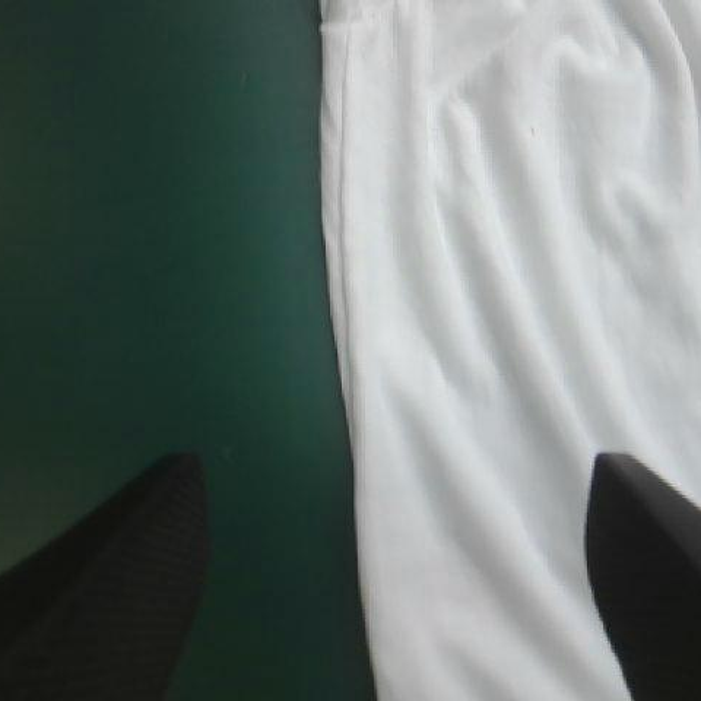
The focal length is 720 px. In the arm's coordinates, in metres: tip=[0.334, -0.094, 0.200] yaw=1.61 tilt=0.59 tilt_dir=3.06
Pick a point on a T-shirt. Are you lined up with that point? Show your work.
T-shirt: pixel (592, 219)
Going straight down, the gripper lands at: (375, 493)
Offset right in the picture ≈ 0.084 m
Offset up in the picture ≈ 0.096 m
Picture right, in the arm's axes = (cos(yaw), sin(yaw)) = (cos(1.61), sin(1.61)) = (-0.039, 0.999)
Picture up, in the arm's axes = (-sin(yaw), cos(yaw)) = (-0.999, -0.039)
Move = offset right · picture right + offset up · picture up = 0.084 · (-0.039, 0.999) + 0.096 · (-0.999, -0.039) = (-0.099, 0.080) m
Goal = tip + move = (0.334, -0.094) + (-0.099, 0.080) = (0.235, -0.014) m
Distance to move = √((-0.099)² + 0.080²) = 0.127 m
Lined up (within 0.02 m)? 0.127 ≥ 0.02, so no
